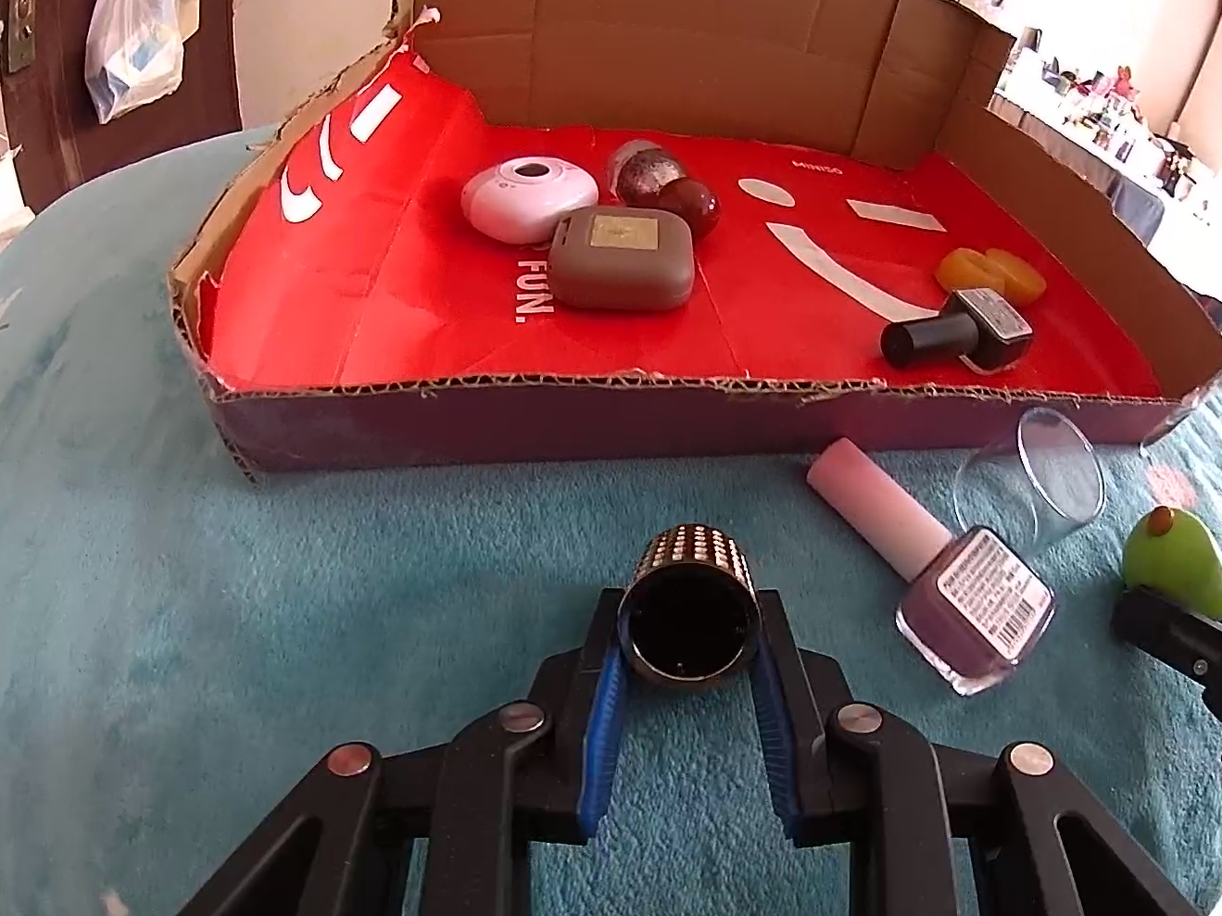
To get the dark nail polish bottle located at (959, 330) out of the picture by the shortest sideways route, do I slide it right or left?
Right
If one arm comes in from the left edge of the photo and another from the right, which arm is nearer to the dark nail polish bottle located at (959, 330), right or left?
Right
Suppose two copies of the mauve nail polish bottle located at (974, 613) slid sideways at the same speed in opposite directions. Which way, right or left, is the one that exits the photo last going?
Left
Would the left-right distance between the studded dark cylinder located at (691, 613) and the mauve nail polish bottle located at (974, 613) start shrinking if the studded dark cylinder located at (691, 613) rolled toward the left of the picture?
No
